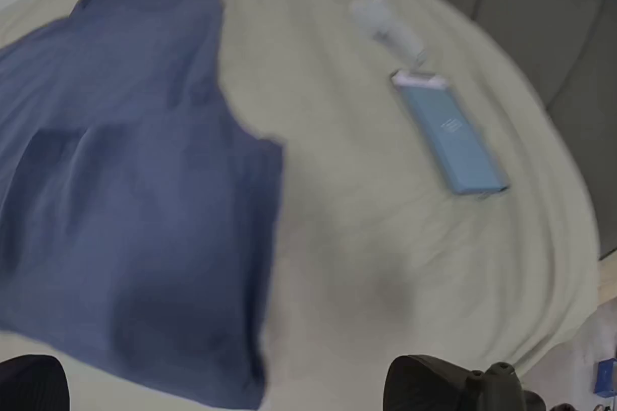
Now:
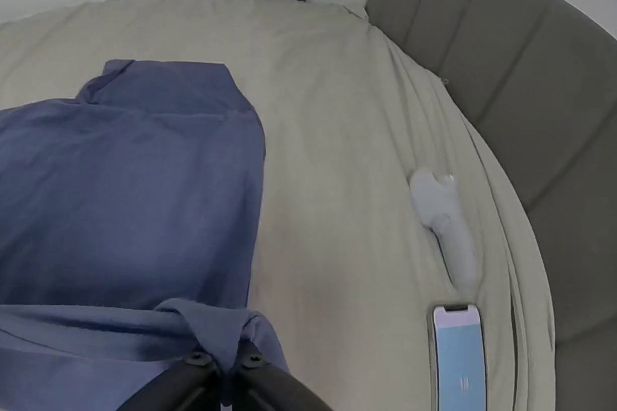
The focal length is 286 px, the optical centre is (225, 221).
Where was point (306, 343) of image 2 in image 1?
[268, 89]
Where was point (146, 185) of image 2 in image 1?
[128, 40]
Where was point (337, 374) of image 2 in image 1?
[303, 107]
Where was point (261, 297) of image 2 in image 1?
[223, 70]
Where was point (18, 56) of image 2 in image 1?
[13, 22]
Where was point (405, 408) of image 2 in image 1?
[391, 138]
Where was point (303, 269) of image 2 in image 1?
[258, 53]
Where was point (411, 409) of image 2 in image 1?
[398, 140]
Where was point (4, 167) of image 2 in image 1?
[14, 70]
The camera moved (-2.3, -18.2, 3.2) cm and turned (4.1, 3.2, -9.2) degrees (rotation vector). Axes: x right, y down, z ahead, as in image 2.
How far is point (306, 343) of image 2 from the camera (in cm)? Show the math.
Match in image 1: (268, 89)
Lens distortion: too large to triangulate
Estimated depth ~ 20.1 cm
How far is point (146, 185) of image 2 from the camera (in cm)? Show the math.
Match in image 1: (128, 40)
Lens distortion: too large to triangulate
Estimated depth ~ 26.9 cm
